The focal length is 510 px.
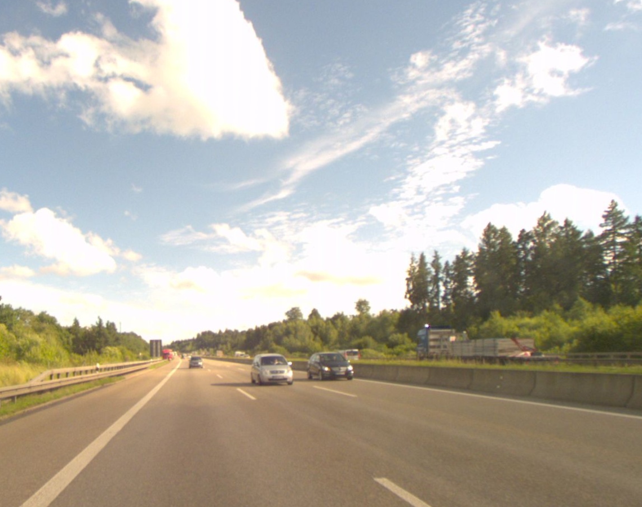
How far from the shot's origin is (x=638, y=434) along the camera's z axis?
1077 centimetres

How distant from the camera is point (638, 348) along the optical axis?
43702 millimetres

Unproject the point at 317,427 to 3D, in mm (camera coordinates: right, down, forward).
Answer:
(-131, 3801, 11137)

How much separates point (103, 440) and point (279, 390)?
1350cm

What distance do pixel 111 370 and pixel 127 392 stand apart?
1161 centimetres

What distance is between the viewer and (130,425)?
11292 millimetres

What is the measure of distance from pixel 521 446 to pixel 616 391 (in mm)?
6842

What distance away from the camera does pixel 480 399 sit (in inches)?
692

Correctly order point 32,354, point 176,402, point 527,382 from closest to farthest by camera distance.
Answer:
1. point 176,402
2. point 527,382
3. point 32,354

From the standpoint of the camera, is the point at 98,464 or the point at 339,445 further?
the point at 339,445

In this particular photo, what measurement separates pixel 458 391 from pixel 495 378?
1.44 metres

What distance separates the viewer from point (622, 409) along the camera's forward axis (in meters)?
14.3

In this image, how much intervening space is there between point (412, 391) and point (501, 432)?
10381mm

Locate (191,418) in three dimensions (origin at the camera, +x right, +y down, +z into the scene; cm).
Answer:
(-341, 424, 1263)

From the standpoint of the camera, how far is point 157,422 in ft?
38.7

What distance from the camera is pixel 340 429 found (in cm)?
1098

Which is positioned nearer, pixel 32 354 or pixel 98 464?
pixel 98 464

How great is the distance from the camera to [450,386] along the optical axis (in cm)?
2211

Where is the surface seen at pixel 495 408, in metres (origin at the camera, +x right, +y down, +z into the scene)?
(4.47, 4.26, 14.95)

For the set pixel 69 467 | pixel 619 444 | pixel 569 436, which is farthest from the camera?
pixel 569 436

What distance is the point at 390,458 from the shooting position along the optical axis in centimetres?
801

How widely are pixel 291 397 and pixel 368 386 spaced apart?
6.26 m
